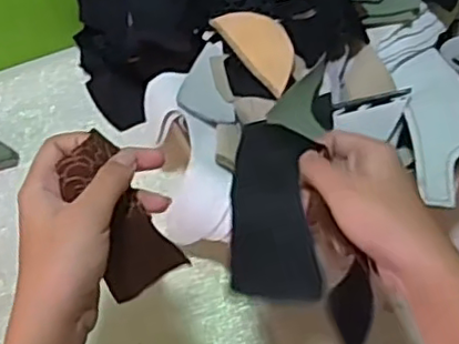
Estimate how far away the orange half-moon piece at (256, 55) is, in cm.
62.5
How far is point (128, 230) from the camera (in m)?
0.413
